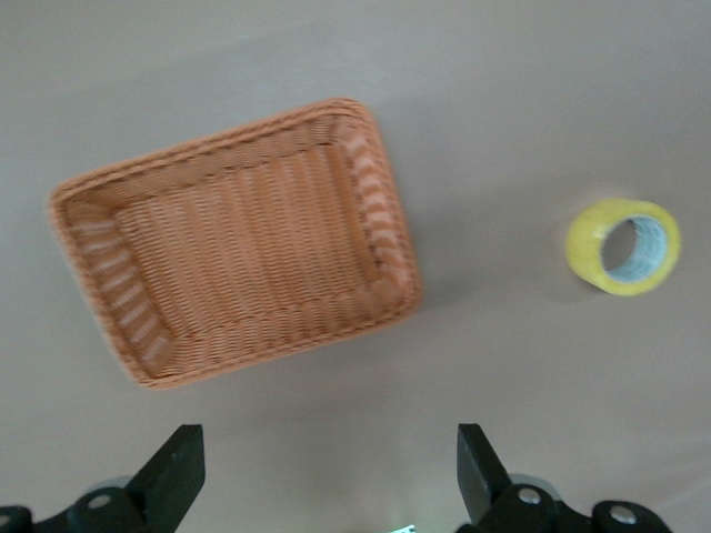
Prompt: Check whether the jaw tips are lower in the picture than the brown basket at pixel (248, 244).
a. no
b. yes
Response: b

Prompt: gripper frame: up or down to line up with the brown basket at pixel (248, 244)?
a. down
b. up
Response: b

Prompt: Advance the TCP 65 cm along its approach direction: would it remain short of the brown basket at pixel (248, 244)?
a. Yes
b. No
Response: b

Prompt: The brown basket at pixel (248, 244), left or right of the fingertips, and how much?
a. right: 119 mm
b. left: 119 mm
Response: b

